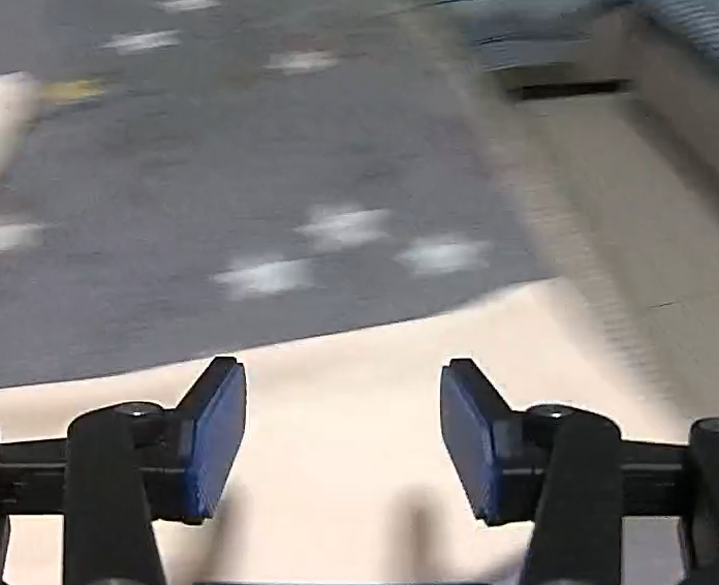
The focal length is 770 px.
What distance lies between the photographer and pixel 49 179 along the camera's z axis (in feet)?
0.92

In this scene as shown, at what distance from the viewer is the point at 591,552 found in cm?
6.7

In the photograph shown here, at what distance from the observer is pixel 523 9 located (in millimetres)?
1450

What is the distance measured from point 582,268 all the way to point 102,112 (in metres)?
0.21

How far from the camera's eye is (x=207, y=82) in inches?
13.38

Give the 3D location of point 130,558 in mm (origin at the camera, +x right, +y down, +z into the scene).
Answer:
(-21, 25, 66)

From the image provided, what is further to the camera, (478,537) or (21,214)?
(21,214)

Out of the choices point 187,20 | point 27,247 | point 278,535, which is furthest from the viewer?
point 187,20

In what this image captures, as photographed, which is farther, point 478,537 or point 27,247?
point 27,247

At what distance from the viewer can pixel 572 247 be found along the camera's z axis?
0.27m

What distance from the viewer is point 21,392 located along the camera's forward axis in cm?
20.5

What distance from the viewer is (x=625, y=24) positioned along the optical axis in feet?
5.00

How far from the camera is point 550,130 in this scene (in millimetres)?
1557

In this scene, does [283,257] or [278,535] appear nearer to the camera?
[278,535]

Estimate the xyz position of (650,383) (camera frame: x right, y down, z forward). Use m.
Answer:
(0.090, 0.030, 0.227)

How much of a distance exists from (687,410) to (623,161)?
1379mm

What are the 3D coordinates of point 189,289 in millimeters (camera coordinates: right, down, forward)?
(-55, 0, 243)

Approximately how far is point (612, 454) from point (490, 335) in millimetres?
150

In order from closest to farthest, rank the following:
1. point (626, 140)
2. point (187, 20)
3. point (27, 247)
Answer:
1. point (27, 247)
2. point (187, 20)
3. point (626, 140)

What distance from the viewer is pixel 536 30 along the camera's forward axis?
4.877 feet

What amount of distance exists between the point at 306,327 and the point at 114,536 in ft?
0.55

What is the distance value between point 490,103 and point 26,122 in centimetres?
20.9

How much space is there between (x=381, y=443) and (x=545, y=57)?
149.0cm
